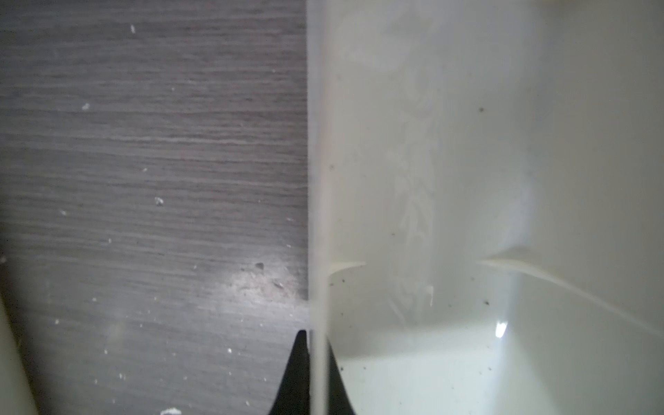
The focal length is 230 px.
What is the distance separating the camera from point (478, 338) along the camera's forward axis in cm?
10.0

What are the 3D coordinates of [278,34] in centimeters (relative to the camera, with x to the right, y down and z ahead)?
(-1.8, -6.4, 9.2)

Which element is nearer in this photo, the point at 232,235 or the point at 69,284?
the point at 232,235

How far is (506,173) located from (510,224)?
0.019 metres

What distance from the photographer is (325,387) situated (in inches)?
2.62

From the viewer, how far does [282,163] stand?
102 mm

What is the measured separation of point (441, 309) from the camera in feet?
0.325

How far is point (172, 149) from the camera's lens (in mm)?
110

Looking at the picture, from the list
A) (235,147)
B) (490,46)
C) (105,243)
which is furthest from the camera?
(105,243)

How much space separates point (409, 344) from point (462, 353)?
0.075 feet

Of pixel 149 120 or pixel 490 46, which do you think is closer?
pixel 490 46

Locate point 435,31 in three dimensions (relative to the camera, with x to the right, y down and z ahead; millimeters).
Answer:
(38, -56, 78)

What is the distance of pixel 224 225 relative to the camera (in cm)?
11.4

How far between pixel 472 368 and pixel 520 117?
0.099 meters

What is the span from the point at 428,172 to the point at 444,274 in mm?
40

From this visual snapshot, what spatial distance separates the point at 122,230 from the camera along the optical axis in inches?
4.90

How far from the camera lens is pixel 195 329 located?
13.0 centimetres

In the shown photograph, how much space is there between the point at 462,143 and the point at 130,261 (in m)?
0.170

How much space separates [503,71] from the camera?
0.078 metres

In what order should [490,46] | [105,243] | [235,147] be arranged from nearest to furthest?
[490,46], [235,147], [105,243]

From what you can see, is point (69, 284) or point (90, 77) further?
point (69, 284)

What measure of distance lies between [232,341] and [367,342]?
0.240 ft

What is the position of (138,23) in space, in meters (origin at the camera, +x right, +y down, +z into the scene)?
(-0.080, -0.075, 0.101)
